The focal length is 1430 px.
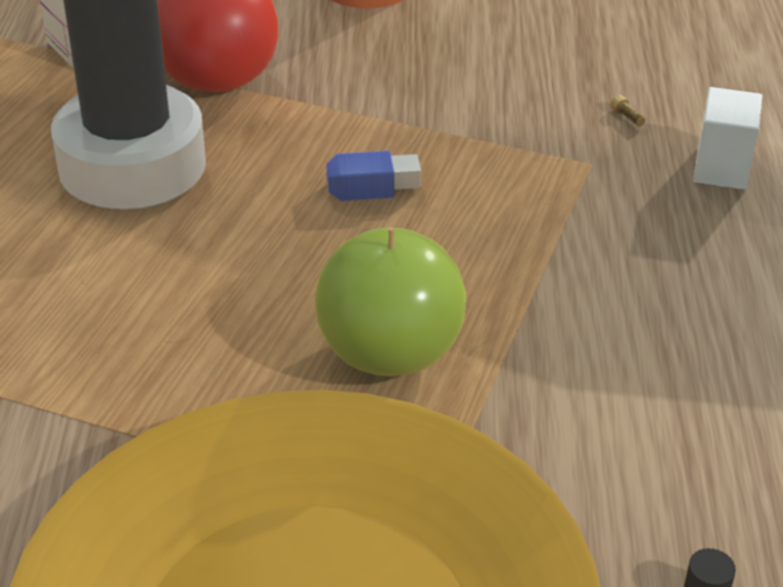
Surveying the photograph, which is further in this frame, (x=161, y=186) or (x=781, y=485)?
(x=161, y=186)

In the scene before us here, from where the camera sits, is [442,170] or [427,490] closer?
[427,490]

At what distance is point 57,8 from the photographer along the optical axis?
82.4cm

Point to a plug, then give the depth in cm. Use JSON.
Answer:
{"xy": [371, 174], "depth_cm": 73.5}

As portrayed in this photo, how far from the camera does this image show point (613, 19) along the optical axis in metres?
0.894

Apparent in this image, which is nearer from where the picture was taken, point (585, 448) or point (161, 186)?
point (585, 448)

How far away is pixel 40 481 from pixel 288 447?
0.343 ft

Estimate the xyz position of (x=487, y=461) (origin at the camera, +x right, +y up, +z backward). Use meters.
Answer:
(0.039, -0.068, -0.575)

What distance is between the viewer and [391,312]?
60.3cm

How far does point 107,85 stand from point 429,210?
17.4 cm

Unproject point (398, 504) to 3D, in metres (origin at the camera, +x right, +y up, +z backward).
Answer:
(0.003, -0.085, -0.577)

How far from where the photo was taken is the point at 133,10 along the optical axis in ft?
2.234

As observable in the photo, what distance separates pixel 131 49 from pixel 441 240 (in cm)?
17.9

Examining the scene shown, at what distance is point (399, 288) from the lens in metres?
0.604

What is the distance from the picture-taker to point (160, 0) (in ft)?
2.595

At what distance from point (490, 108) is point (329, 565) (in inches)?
13.54

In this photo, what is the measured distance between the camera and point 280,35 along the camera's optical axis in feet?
2.868

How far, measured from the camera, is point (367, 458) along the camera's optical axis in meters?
0.588
